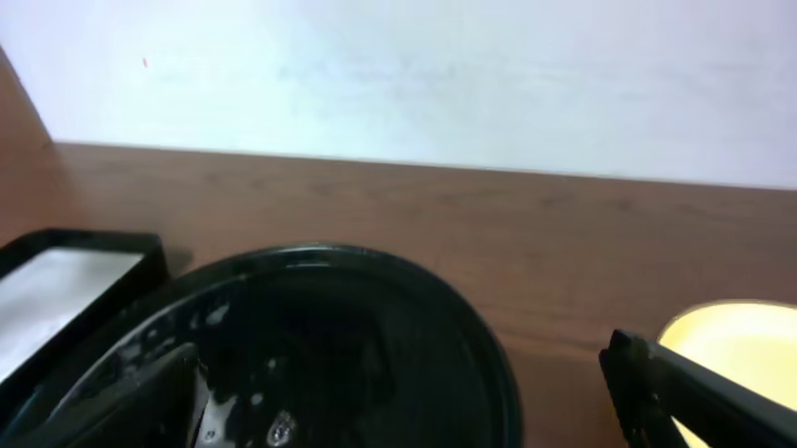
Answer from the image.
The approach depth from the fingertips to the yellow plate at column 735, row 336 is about 168 mm.
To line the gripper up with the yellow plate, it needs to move 254 mm to the right.
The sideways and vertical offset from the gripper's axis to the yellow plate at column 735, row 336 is 254 mm to the right and 131 mm down.
